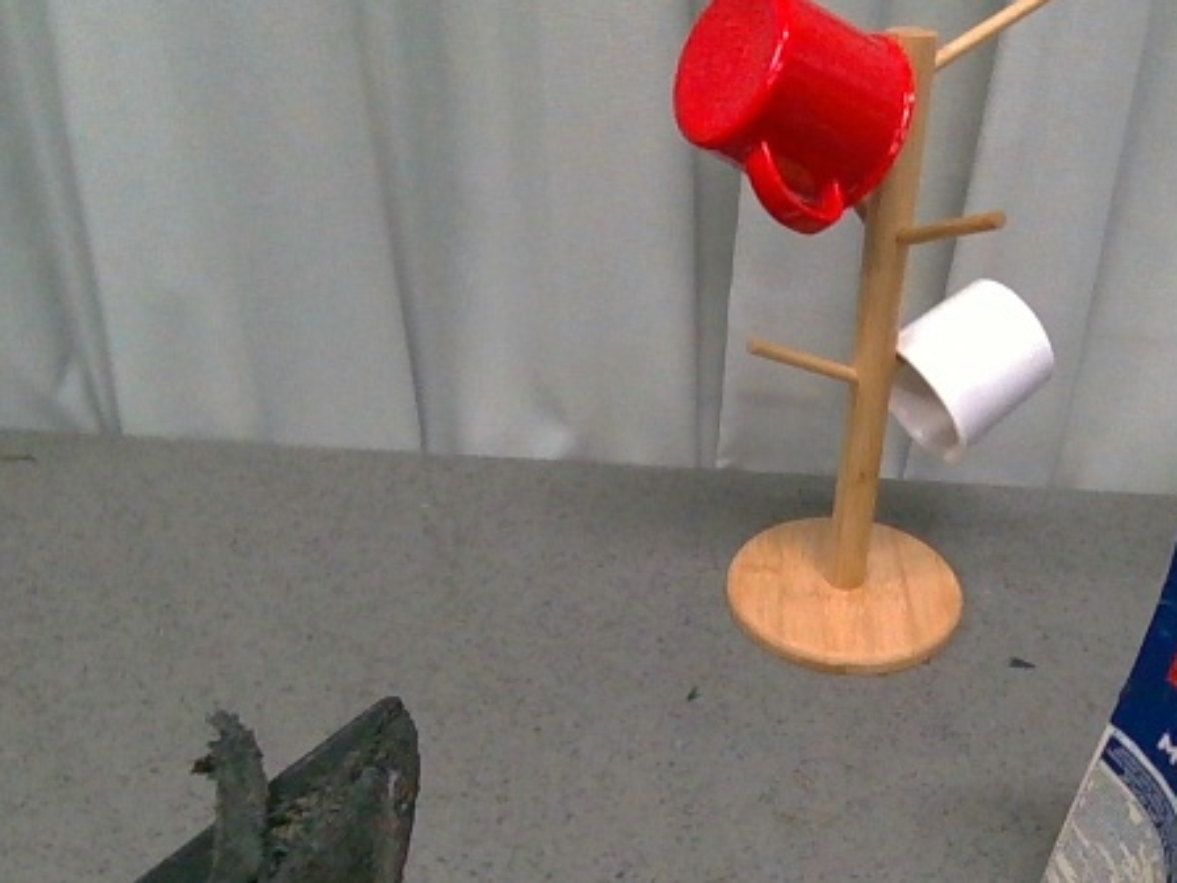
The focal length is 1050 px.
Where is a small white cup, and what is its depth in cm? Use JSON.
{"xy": [973, 363], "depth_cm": 49.7}
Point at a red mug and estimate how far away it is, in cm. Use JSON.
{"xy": [789, 85], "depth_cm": 37.4}
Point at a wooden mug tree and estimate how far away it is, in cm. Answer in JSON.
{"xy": [852, 558], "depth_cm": 56.1}
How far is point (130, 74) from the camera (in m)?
0.566
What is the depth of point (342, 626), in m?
0.539
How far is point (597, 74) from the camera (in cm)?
56.1
